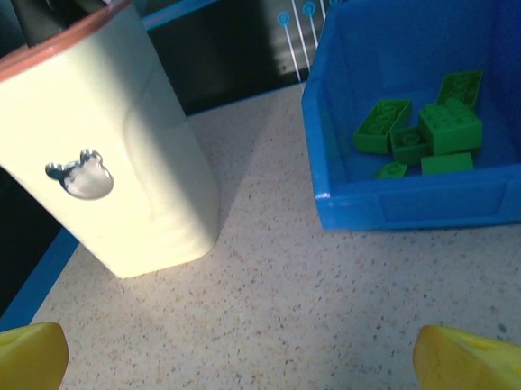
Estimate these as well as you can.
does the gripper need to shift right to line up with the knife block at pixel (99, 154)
no
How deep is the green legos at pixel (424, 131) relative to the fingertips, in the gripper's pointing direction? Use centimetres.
about 21.7 centimetres
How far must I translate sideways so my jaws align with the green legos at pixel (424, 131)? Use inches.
right by 5.9 inches
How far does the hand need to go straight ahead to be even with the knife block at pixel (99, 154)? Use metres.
about 0.175 metres
